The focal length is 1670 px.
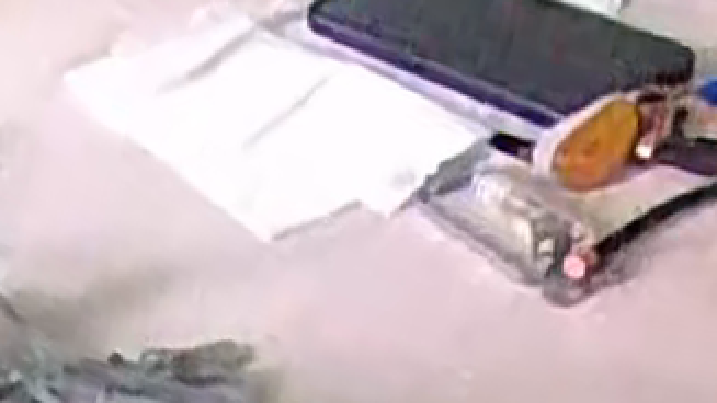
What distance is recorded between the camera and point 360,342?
0.550 meters

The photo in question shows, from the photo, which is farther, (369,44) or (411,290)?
(369,44)

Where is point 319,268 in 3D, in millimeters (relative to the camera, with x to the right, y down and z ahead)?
(-14, 23, 582)

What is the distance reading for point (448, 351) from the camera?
0.547 meters

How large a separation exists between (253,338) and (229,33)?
0.197m

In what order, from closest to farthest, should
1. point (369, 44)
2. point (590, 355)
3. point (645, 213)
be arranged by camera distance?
point (590, 355)
point (645, 213)
point (369, 44)

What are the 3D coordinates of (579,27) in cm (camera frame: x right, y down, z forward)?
(9.1, -7.1, 69.2)

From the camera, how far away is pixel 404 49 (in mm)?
724

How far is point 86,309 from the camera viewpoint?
56.4 cm

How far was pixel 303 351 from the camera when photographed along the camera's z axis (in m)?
0.550

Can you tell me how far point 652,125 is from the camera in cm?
63.2

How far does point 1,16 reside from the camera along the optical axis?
776 millimetres

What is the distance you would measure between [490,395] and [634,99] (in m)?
0.160

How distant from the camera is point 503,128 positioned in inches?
25.89

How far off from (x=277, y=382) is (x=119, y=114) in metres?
0.183

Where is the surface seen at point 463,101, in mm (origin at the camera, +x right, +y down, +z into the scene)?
(42, -40, 680)

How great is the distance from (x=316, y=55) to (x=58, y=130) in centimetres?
11.8

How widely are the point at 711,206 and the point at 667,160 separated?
0.108ft

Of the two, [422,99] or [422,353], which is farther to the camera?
[422,99]

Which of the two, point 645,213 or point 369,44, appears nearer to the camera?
point 645,213

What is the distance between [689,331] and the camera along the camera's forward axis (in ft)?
1.793

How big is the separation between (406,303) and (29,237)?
0.474 ft

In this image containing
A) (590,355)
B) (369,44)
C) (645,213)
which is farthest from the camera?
(369,44)
